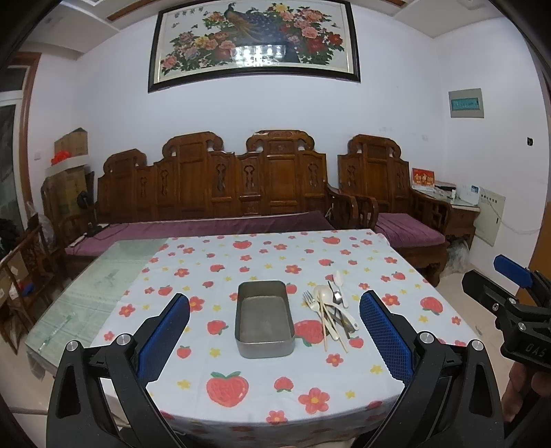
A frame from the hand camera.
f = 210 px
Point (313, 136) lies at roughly 1.53 m from the camera.
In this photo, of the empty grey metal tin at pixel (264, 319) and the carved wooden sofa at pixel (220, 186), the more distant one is the carved wooden sofa.
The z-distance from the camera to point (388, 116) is 1.45 m.
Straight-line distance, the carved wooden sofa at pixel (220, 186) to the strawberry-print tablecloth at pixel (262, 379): 1.44 m.
